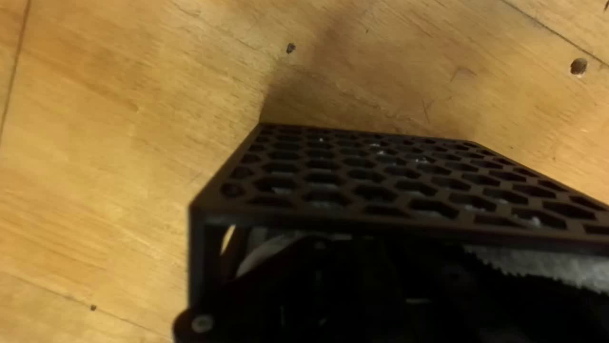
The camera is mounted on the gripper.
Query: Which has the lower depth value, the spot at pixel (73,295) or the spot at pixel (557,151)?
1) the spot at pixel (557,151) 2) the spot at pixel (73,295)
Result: 1
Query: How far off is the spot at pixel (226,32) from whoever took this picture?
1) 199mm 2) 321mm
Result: 1
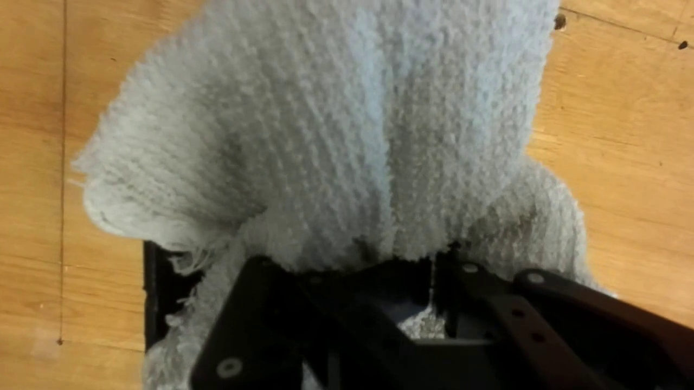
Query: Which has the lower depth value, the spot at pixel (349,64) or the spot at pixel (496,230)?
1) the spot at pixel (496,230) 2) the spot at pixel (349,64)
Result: 2
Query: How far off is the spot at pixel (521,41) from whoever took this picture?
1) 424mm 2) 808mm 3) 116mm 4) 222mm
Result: 3
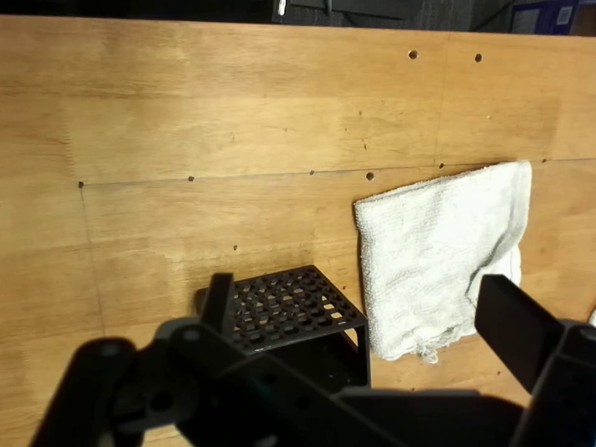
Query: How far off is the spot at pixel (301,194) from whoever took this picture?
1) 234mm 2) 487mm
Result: 2
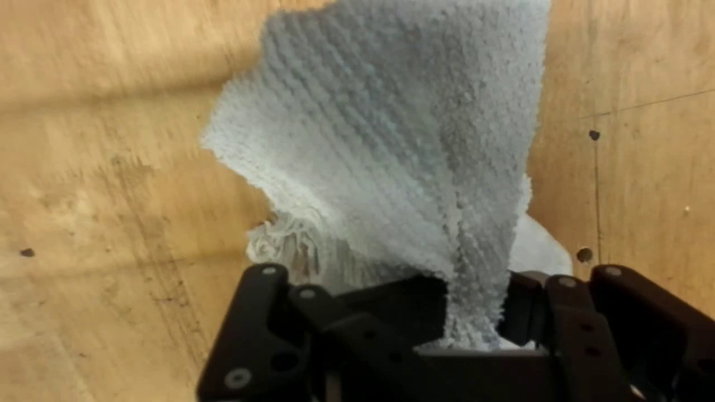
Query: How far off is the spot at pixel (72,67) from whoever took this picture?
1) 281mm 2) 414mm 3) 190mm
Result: 3
